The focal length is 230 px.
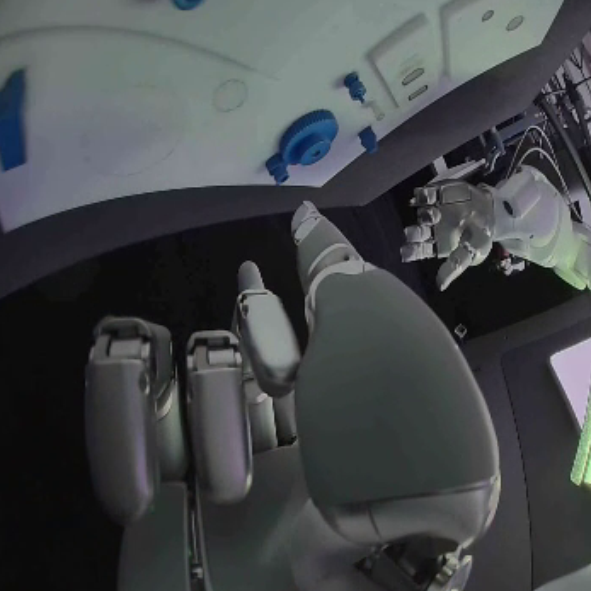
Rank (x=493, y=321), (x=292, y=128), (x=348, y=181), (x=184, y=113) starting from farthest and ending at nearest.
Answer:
(x=493, y=321), (x=348, y=181), (x=292, y=128), (x=184, y=113)

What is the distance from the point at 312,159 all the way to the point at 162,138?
5.51 inches

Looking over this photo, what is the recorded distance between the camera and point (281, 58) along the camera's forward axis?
0.366 ft

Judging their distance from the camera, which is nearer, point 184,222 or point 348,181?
point 184,222

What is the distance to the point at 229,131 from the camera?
0.508ft

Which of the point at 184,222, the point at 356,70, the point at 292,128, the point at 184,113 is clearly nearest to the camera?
the point at 184,113

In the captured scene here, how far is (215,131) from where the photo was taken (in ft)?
0.482

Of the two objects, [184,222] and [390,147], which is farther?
[390,147]

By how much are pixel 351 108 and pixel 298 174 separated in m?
0.109

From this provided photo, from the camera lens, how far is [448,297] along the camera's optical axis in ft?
8.662

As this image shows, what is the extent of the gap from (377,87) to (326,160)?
12.0 centimetres

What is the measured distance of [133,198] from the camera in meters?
0.157

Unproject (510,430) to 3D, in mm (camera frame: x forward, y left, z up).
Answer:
(1172, -1661, -828)

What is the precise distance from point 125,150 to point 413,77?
0.775 ft

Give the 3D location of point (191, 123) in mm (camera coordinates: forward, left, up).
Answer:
(127, 68, 89)

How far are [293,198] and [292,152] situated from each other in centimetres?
17.8

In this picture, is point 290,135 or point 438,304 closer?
point 290,135

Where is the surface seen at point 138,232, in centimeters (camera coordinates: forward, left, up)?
(20.7, 16.4, 5.4)

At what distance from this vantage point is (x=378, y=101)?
0.198 meters

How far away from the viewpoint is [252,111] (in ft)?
0.482

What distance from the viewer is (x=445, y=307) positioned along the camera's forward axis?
268.7 cm

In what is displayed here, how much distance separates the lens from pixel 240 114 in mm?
145

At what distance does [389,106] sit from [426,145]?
0.275 metres
